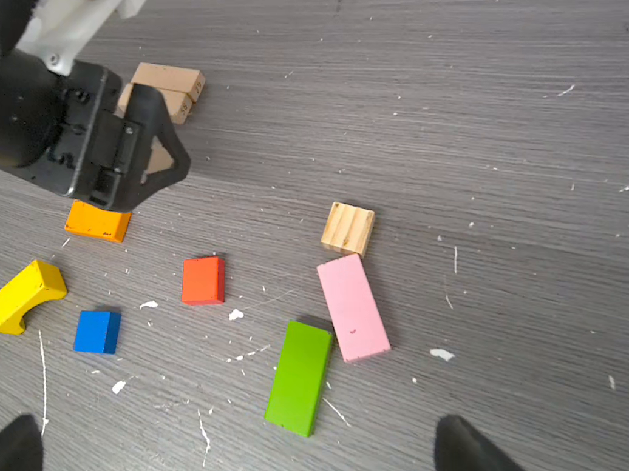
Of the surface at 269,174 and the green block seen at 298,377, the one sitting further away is the surface at 269,174.
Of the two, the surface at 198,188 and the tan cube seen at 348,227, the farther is the surface at 198,188.
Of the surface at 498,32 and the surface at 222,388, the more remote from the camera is the surface at 498,32.
